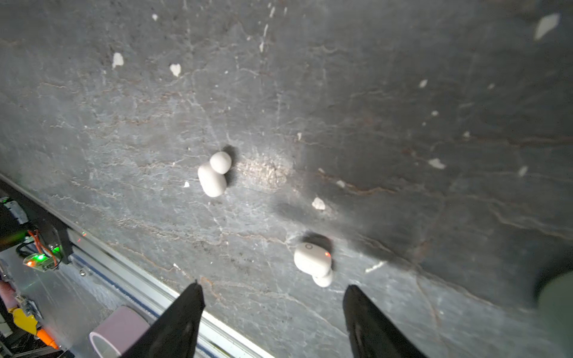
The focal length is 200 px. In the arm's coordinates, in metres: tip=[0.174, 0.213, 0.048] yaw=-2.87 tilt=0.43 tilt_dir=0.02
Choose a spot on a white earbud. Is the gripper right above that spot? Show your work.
White earbud: pixel (313, 260)
Going straight down, the gripper lands at: (292, 252)
Error right in the image ≈ 0.014 m
Error up in the image ≈ 0.001 m
Image right, in the arm's axes = (cos(yaw), sin(yaw)) = (cos(-2.87), sin(-2.87)) = (-0.963, -0.268)
Image up, in the arm's axes = (-sin(yaw), cos(yaw)) = (0.268, -0.963)
Move = error right × image right + error up × image up = 0.014 × (-0.963, -0.268) + 0.001 × (0.268, -0.963) = (-0.013, -0.005) m
Target = tip + move = (0.174, 0.213) + (-0.013, -0.005) = (0.161, 0.208) m
Distance to move = √((-0.013)² + (-0.005)²) = 0.014 m
Lined up (within 0.02 m)? 0.014 < 0.02, so yes
